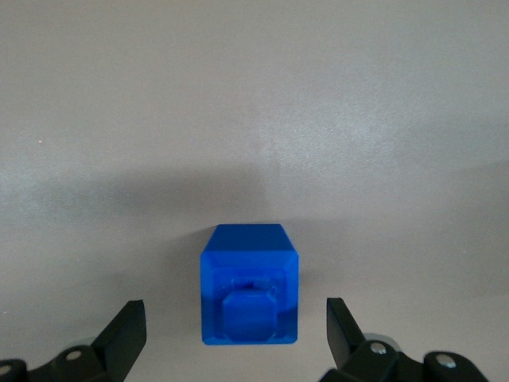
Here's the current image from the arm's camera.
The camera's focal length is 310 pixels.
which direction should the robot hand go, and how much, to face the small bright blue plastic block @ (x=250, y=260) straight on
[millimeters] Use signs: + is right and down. +6, -23
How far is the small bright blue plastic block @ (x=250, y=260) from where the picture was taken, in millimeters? 143
